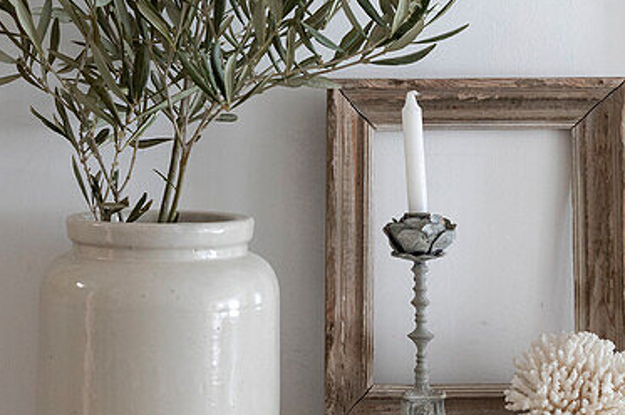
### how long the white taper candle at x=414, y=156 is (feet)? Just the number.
0.3

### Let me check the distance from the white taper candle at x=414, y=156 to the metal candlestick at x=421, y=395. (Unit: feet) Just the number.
0.7

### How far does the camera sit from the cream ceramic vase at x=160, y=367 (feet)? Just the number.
4.5

